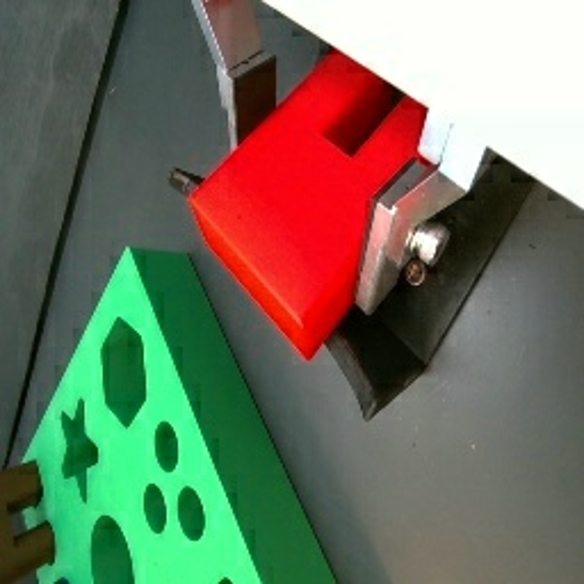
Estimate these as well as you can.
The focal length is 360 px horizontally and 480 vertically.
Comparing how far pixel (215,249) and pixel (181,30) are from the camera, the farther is pixel (181,30).
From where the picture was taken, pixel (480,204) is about 15.5 centimeters away.
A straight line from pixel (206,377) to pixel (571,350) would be 17.9 centimeters long.
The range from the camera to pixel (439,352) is 17.1 centimeters.
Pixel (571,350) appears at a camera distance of 14.3 centimeters.
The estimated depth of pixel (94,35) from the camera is 30.7 centimeters.
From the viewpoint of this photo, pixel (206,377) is 21.4 centimeters away.
